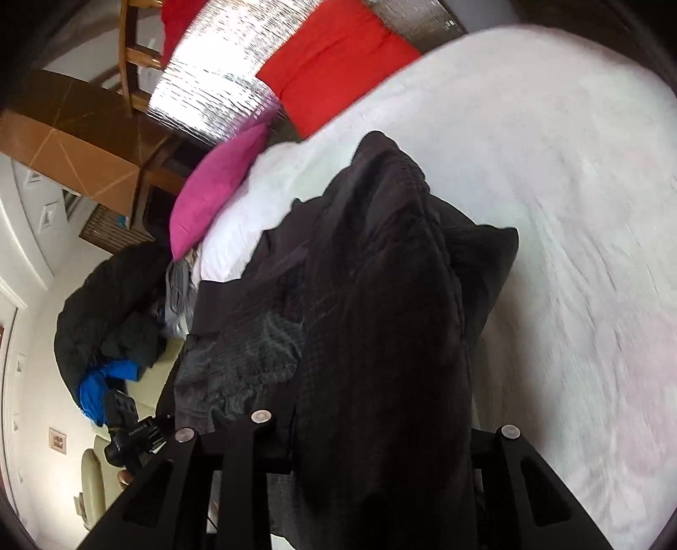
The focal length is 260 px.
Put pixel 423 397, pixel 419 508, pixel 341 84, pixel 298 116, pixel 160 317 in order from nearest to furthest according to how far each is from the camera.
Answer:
pixel 419 508 < pixel 423 397 < pixel 341 84 < pixel 298 116 < pixel 160 317

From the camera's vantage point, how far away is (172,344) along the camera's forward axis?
2.378 feet

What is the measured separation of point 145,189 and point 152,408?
0.797 m

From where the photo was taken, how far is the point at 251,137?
1.962ft

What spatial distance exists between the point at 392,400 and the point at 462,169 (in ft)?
0.721

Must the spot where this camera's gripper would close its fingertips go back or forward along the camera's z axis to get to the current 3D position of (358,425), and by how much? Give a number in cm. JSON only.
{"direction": "back", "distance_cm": 5.7}

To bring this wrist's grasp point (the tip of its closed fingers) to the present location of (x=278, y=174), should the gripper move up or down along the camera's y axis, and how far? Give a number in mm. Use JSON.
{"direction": "up", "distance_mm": 301}

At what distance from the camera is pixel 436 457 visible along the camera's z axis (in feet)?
0.198

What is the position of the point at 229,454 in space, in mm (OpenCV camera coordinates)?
(-33, 46, 62)

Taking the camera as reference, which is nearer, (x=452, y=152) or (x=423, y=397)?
(x=423, y=397)

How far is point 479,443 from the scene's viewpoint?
0.224 ft

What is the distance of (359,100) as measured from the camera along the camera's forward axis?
0.445 m

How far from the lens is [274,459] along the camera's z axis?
68 millimetres

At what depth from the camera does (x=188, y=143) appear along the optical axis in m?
0.771

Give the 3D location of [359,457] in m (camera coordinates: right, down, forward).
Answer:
(0.005, 0.046, 0.065)

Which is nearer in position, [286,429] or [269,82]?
[286,429]

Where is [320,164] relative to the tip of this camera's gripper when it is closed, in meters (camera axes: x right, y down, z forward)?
(-0.040, -0.275, 0.294)

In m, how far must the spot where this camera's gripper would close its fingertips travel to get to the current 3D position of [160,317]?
0.819

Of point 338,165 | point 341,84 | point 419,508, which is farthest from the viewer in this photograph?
point 341,84

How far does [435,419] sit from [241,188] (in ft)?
2.015

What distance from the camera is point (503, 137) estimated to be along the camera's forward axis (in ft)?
0.572

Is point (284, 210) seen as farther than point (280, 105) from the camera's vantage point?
No

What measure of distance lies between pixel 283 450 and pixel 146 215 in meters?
1.181

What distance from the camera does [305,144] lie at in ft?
1.665

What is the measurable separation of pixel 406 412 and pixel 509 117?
10.95 inches

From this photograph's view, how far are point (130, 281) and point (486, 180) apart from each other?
0.923 meters

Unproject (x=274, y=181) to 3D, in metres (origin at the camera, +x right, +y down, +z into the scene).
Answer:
(-0.144, -0.249, 0.506)
